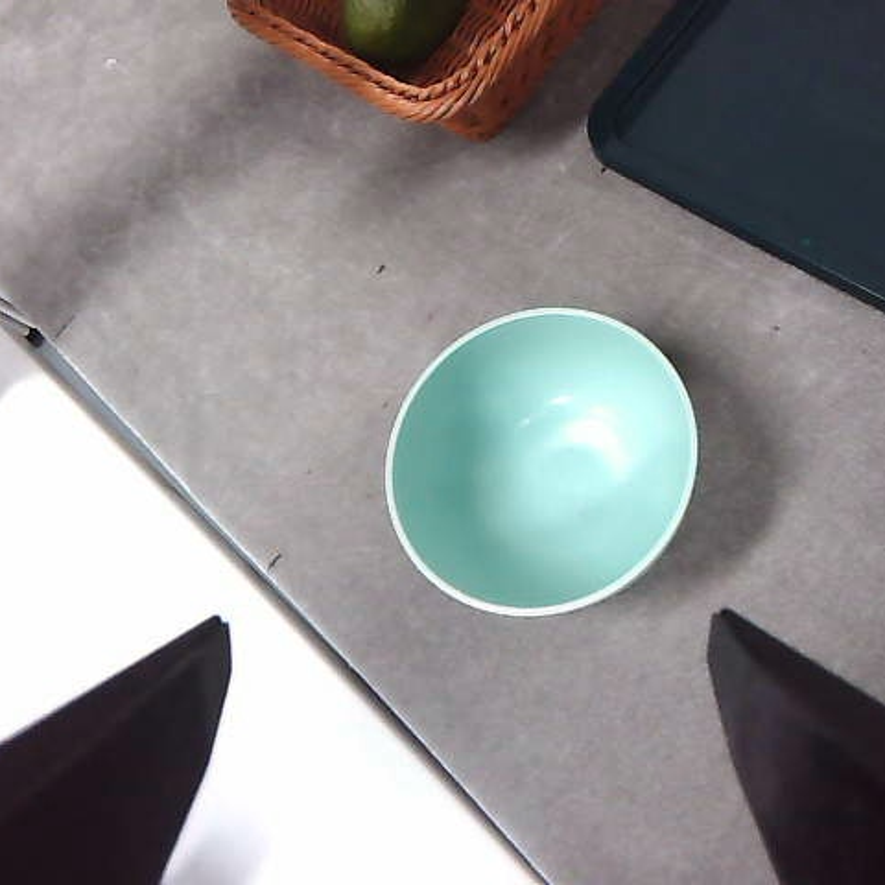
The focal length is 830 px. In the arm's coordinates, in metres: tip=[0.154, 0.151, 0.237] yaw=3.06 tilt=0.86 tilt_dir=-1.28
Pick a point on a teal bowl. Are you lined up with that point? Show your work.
Teal bowl: at (539, 460)
Spot straight below the gripper: (695, 741)
Gap right in the image ≈ -0.054 m
Gap up in the image ≈ 0.115 m
Image right, in the arm's axes = (cos(yaw), sin(yaw)) = (cos(3.06), sin(3.06)) = (-0.997, 0.082)
Image up, in the arm's axes = (-sin(yaw), cos(yaw)) = (-0.082, -0.997)
Move = gap right × image right + gap up × image up = -0.054 × (-0.997, 0.082) + 0.115 × (-0.082, -0.997) = (0.044, -0.119) m
Goal = tip + move = (0.154, 0.151) + (0.044, -0.119) = (0.198, 0.032) m
Distance to move = √(0.044² + (-0.119)²) = 0.127 m
Lined up (within 0.02 m)? 0.127 ≥ 0.02, so no
